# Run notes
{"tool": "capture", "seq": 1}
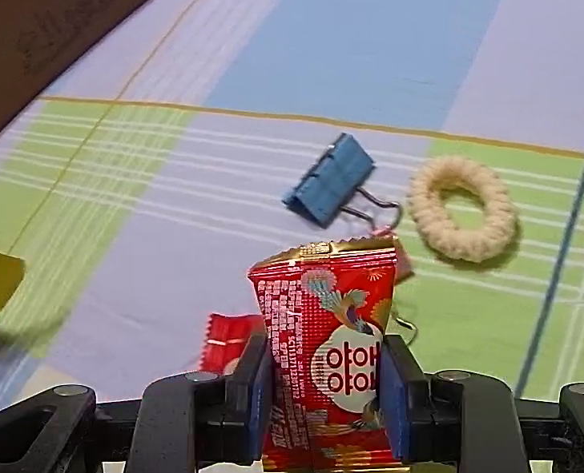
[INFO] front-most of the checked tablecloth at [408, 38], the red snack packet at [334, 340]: red snack packet
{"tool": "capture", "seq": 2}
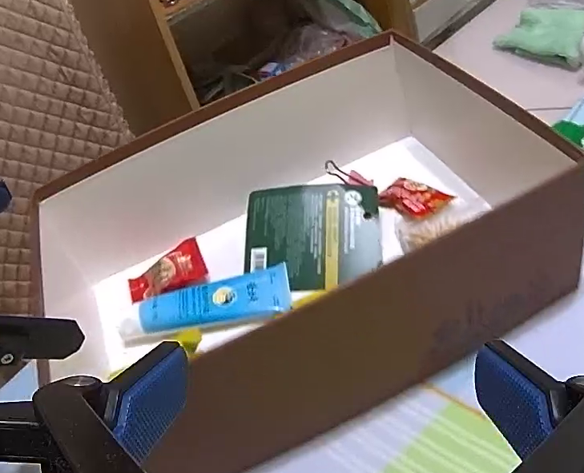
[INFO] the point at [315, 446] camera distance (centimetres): 37
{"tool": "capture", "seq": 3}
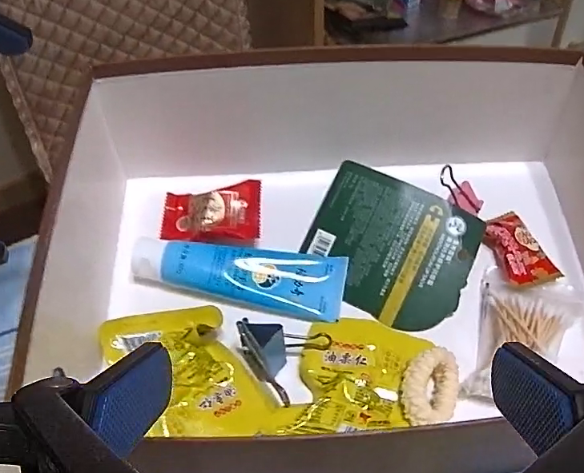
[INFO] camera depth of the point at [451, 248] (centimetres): 39
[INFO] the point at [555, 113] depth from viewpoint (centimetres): 41
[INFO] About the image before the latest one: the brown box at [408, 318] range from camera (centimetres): 33
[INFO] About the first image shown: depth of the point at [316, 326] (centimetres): 14
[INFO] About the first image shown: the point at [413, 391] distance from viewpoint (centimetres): 10
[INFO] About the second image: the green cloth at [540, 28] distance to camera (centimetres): 64
